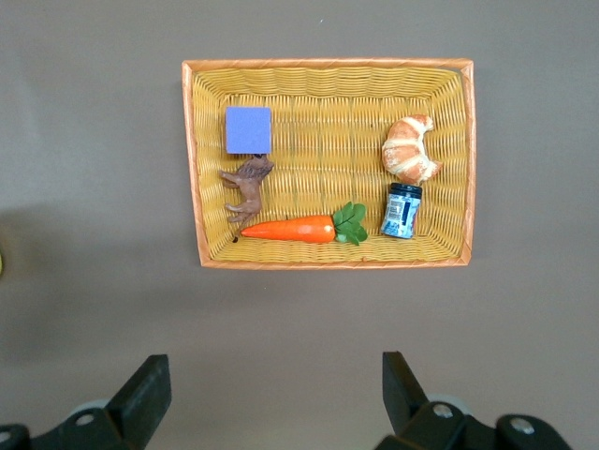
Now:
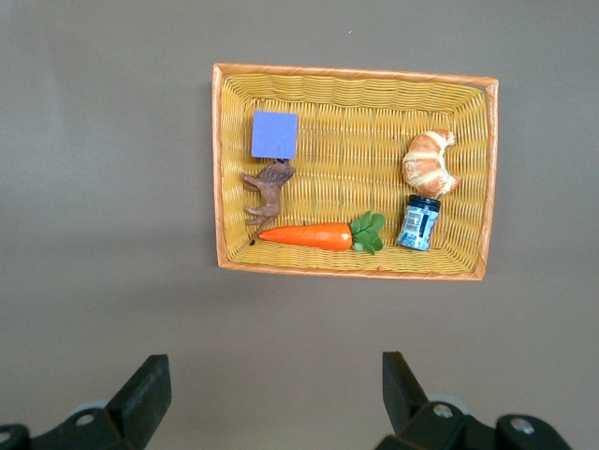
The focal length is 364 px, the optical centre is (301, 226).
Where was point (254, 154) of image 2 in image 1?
[229, 150]
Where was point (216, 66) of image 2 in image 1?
[185, 63]
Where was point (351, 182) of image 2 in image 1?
[331, 173]
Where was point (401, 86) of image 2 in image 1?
[374, 73]
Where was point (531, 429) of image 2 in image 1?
on the gripper
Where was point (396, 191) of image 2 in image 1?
[377, 180]
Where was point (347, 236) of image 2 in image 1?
[330, 228]
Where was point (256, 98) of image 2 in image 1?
[230, 94]
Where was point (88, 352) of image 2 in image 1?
[79, 358]
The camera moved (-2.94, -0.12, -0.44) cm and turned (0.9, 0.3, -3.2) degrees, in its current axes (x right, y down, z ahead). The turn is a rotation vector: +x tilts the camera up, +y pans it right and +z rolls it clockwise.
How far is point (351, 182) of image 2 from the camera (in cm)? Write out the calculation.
Same point in image 1: (331, 173)
Lens distortion: small
Without the rotation = (331, 173) rotated by (-0.9, -0.3, 3.2) degrees = (332, 181)
Shift in x = 332 - 351 = -19 px
Pixels from centre = 332 - 301 = 31 px
Depth = (focal length × move right - pixels from centre × move ahead) / shift = (364 × (-2.94) - 31 × (-0.44)) / (-19) = (-1070.16 - (-13.64)) / (-19) = -1056.52 / (-19) = 55.6 cm
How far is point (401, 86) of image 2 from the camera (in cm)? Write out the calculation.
Same point in image 1: (374, 73)
Lens distortion: small
Without the rotation = (374, 73) rotated by (-0.9, -0.3, 3.2) degrees = (380, 84)
Shift in x = 380 - 401 = -21 px
Pixels from centre = 380 - 301 = 79 px
Depth = (focal length × move right - pixels from centre × move ahead) / shift = (364 × (-2.94) - 79 × (-0.44)) / (-21) = (-1070.16 - (-34.76)) / (-21) = -1035.4 / (-21) = 49.3 cm
